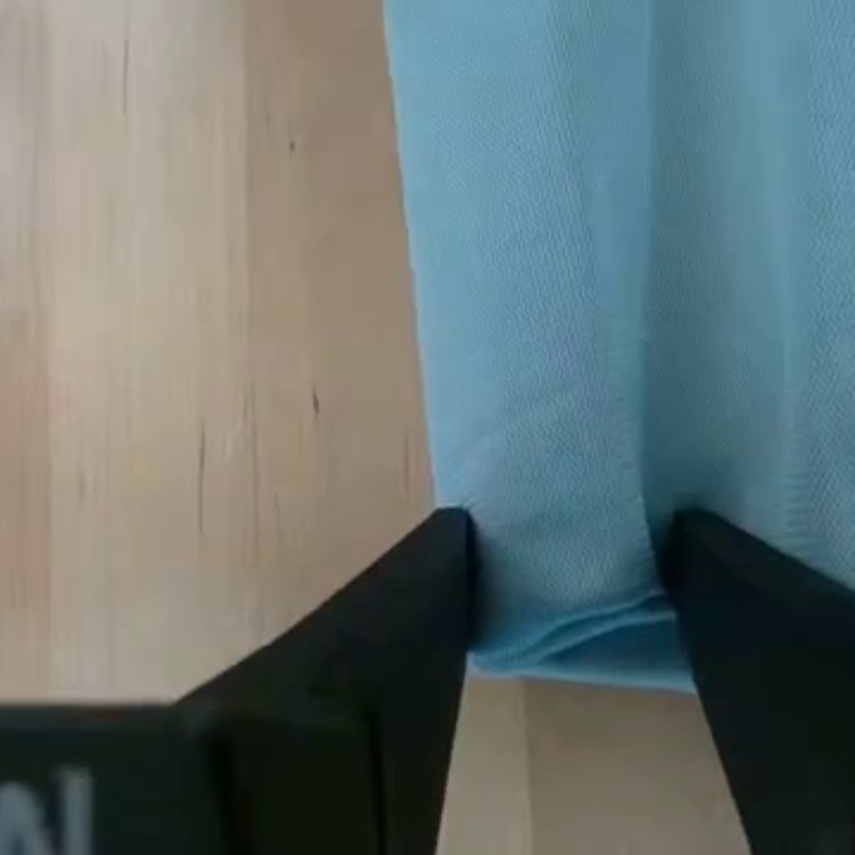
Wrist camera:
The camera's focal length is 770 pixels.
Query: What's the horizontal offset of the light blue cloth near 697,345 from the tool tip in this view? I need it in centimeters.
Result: right: 1.8cm
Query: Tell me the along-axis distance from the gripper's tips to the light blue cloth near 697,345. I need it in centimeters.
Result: 1.4cm
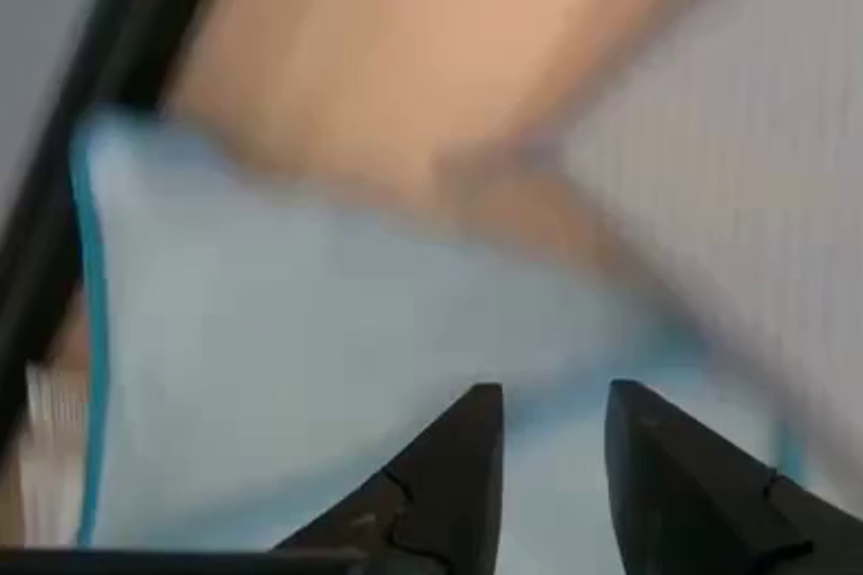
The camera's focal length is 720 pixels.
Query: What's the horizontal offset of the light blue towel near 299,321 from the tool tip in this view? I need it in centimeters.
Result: left: 6.1cm
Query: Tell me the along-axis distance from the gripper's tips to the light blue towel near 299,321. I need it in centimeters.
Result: 7.8cm
